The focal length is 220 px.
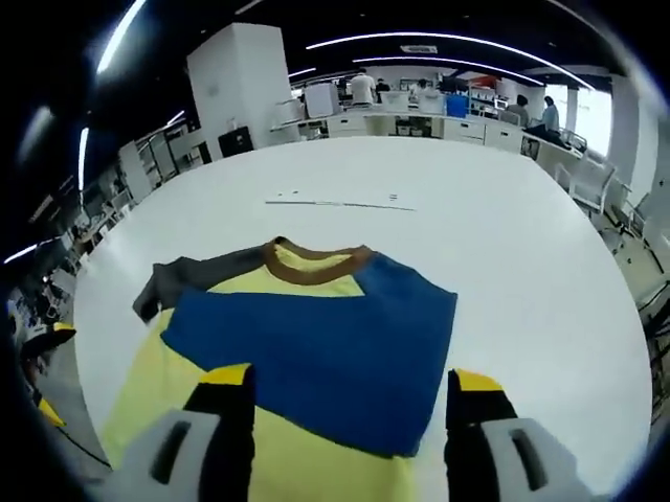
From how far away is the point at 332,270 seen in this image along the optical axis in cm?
24.5

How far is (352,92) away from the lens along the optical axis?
3.191 meters

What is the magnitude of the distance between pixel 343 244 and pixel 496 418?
0.256 m

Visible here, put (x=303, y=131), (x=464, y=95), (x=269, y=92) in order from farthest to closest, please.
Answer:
(x=303, y=131), (x=269, y=92), (x=464, y=95)

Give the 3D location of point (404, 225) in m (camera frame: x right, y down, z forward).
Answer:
(0.083, -0.061, 0.301)

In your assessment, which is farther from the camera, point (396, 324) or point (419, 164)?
point (419, 164)

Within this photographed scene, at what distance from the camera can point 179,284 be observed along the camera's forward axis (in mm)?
253

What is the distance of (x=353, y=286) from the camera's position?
0.227 m

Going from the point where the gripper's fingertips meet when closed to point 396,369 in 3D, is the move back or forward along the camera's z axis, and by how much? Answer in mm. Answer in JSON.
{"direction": "forward", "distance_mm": 27}

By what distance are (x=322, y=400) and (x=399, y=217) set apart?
26.5 cm

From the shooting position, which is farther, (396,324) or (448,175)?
(448,175)

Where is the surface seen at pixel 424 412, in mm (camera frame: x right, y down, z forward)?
(56, 103, 125)

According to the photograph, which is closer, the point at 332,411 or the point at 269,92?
the point at 332,411

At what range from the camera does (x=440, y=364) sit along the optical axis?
151 millimetres

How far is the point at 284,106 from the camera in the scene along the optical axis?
6.098 feet

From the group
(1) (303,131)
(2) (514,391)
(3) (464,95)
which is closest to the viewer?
(2) (514,391)

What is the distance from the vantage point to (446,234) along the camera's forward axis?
0.274 meters

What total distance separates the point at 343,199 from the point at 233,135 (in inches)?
97.43

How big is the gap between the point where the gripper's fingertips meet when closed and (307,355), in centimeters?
6.5

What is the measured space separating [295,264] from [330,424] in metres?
0.181

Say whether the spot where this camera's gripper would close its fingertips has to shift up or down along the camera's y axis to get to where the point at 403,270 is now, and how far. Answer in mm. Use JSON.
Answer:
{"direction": "up", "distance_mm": 53}

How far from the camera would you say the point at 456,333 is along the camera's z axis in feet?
0.569

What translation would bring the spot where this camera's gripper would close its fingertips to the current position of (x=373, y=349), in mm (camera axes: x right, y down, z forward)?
(11, 11, 43)

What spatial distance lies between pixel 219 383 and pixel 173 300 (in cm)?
23.5

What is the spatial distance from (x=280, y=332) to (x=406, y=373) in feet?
0.383

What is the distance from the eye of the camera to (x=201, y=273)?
0.277m

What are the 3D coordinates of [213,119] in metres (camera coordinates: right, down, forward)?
(-1.741, -1.950, 2.006)
